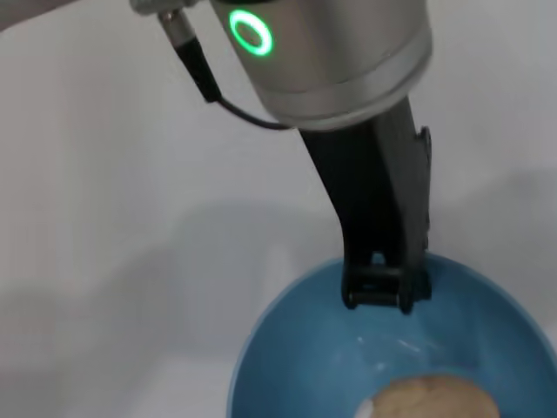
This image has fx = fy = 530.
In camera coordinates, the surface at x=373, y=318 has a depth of 0.342 m.
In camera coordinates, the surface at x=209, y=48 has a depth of 0.521 m.
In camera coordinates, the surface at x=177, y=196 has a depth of 0.435 m.
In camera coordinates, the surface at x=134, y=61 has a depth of 0.532 m.
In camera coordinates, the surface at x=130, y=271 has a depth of 0.406 m.
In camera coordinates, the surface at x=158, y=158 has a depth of 0.460 m.
